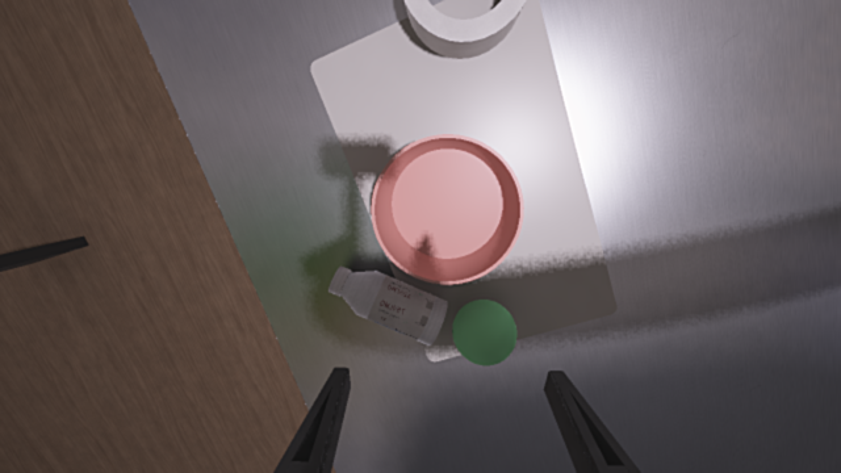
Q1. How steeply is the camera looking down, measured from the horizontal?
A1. around 75 deg

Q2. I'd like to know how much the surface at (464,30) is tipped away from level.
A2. around 0 deg

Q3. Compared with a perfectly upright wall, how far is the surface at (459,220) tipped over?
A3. around 90 deg

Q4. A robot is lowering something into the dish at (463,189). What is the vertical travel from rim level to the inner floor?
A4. around 1.7 in

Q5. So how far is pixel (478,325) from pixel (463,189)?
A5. around 5.3 in

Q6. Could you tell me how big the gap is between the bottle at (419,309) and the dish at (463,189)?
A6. around 1.0 in

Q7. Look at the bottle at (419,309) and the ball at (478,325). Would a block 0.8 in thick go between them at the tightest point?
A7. no

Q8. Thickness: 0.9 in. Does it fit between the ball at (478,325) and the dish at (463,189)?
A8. yes

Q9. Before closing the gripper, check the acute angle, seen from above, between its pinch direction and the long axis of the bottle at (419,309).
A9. around 22 deg

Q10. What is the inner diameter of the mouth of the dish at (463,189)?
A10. around 5.2 in

